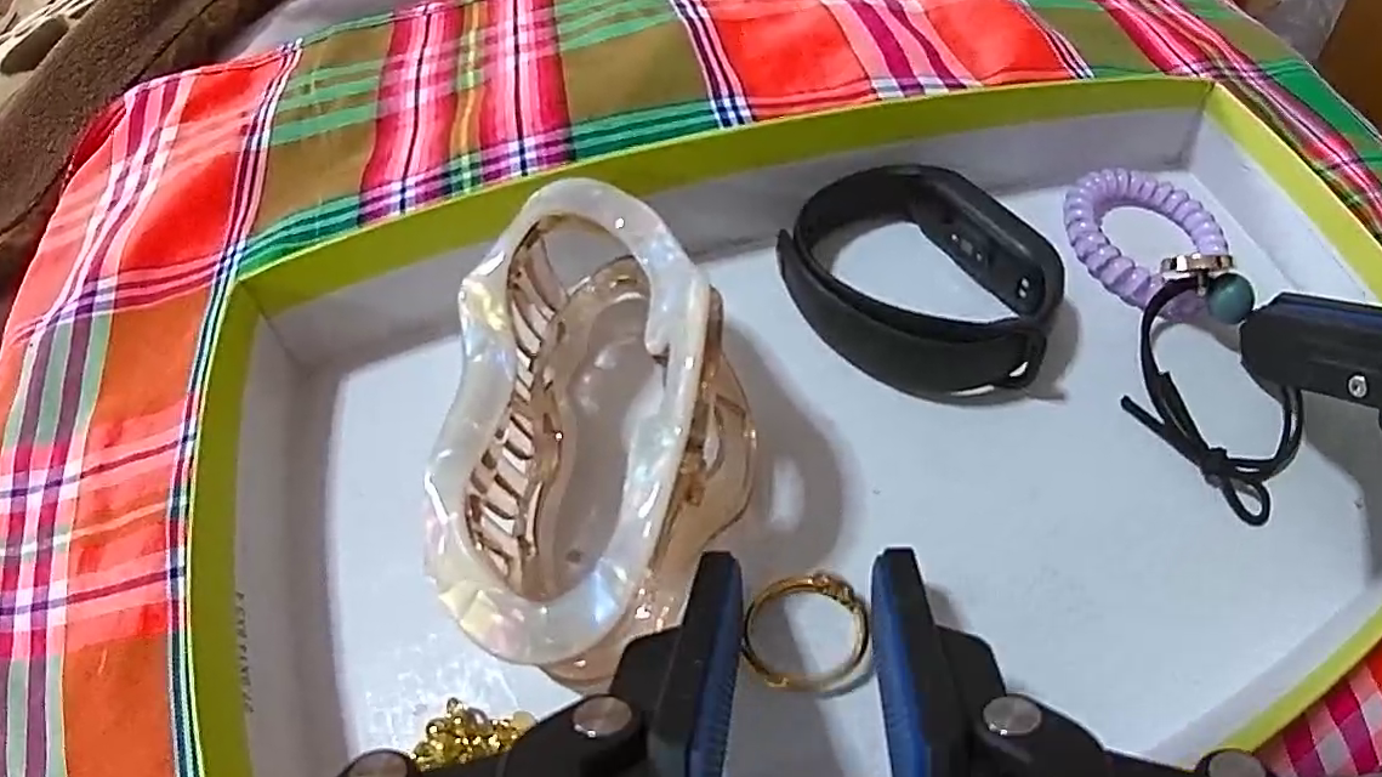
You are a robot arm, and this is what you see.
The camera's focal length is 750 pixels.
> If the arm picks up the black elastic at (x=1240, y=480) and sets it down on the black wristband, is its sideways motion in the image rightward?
No.
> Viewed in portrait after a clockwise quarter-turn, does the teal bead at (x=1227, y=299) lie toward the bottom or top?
Bottom.
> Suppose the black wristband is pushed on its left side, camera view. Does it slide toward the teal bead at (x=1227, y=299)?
Yes.
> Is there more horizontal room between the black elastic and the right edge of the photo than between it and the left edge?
No.
